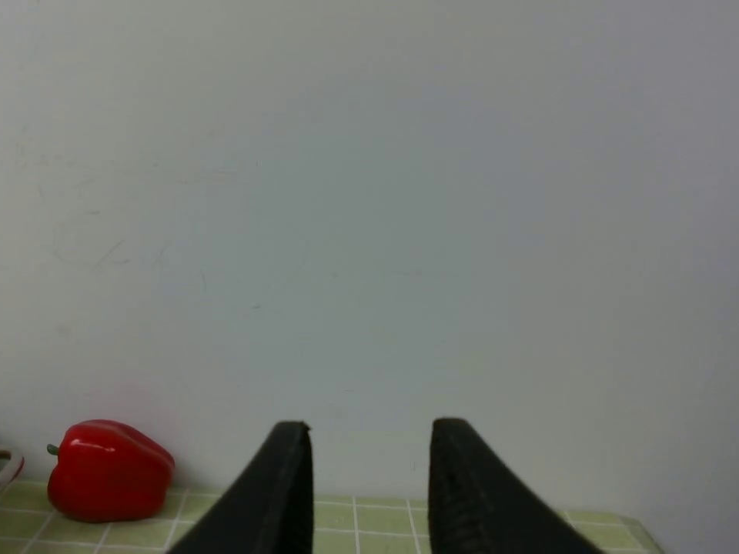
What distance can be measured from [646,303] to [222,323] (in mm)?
338

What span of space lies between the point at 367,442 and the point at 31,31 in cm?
40.2

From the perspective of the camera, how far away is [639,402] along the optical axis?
23.07 inches

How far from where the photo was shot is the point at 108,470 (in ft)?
1.645

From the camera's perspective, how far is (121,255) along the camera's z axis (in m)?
0.537

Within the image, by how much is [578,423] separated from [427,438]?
4.98 inches

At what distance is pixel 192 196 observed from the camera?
528mm

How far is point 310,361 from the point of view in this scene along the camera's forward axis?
1.843ft

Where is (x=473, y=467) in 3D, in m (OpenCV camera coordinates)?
(0.014, 0.026, 0.096)

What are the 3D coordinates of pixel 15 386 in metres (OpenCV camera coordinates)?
(-0.285, 0.088, 0.556)

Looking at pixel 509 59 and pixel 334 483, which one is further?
pixel 334 483

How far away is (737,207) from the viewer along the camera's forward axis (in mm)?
549

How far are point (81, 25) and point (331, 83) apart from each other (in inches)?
7.12

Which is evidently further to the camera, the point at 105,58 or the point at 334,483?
the point at 334,483

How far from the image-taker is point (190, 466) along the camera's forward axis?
57.7 cm

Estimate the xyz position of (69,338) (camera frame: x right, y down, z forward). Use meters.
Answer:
(-0.238, 0.049, 0.550)

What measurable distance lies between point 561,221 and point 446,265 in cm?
9.4

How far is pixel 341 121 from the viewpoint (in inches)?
20.39

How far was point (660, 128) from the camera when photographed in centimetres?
53.2

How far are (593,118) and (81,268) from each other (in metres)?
0.405

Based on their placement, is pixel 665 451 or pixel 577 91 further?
pixel 665 451
